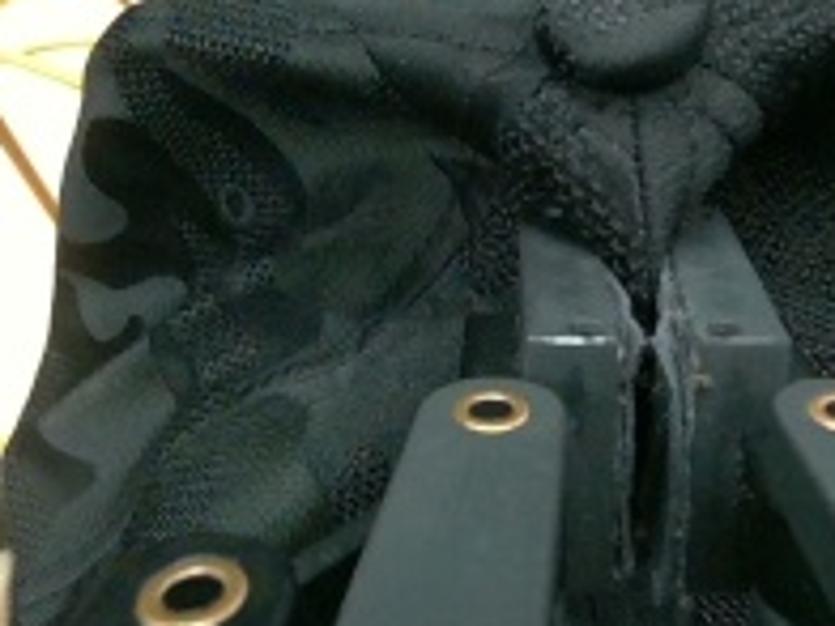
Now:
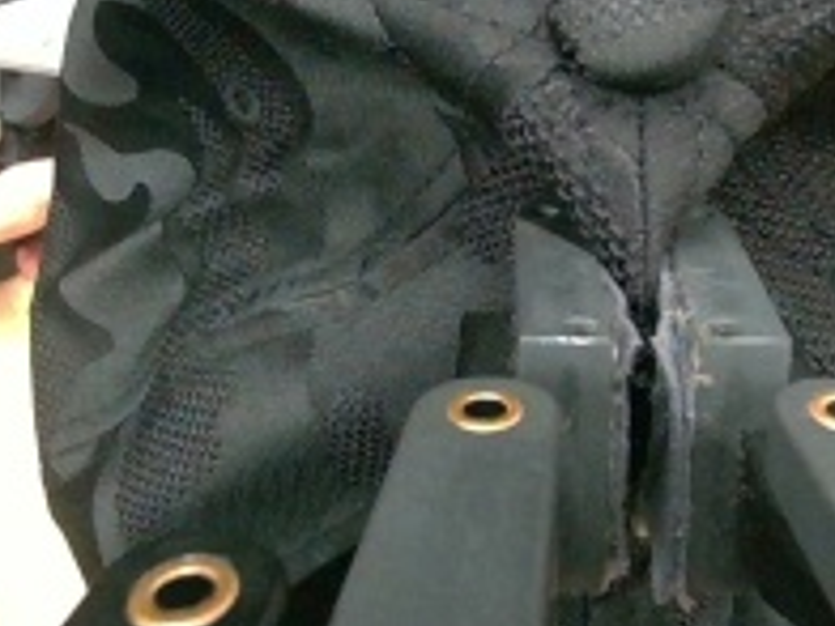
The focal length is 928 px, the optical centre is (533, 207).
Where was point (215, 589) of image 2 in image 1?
on the gripper
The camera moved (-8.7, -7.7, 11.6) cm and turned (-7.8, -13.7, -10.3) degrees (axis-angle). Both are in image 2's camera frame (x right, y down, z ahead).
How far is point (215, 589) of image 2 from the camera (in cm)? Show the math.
Same point in image 1: it moves with the camera, so can't triangulate
Estimated depth ≈ 6.0 cm
